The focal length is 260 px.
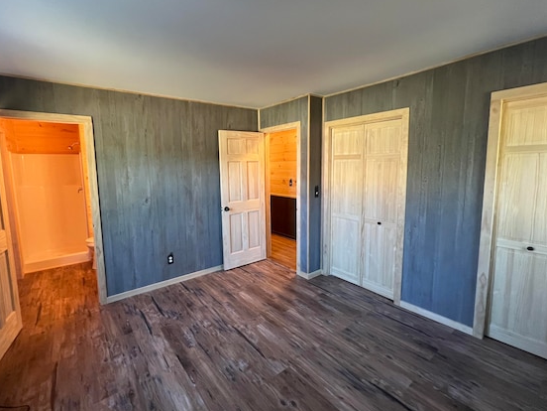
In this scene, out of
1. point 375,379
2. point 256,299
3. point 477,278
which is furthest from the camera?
point 256,299

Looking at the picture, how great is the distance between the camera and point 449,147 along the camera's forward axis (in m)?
2.50

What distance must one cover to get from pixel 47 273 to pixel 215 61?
4.04 meters

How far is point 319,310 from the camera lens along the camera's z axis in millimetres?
2960

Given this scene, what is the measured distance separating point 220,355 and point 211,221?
1930 millimetres

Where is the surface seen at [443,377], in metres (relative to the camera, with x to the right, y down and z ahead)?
(1.25, 1.27, 2.10)

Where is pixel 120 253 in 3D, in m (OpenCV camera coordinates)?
(-1.85, 0.57, 3.08)

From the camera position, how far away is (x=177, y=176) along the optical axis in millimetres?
3419

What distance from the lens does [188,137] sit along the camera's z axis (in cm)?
344

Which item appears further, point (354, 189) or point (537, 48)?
point (354, 189)

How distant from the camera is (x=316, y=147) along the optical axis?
3.54 m

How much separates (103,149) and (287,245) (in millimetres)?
3518

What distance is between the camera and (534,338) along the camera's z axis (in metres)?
2.32

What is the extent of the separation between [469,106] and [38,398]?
4018mm

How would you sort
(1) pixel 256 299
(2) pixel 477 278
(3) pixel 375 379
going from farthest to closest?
(1) pixel 256 299
(2) pixel 477 278
(3) pixel 375 379

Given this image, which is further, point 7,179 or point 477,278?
point 7,179

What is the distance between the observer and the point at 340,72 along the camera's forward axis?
2.55m

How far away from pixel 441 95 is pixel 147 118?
3.16 m

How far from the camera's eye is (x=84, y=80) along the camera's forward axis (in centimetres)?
252

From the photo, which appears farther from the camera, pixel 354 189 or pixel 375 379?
pixel 354 189

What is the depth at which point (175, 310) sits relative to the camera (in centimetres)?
293

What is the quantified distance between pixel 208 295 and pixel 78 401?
1.57 m

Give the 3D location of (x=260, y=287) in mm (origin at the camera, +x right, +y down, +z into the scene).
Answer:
(-189, 1049, 3468)
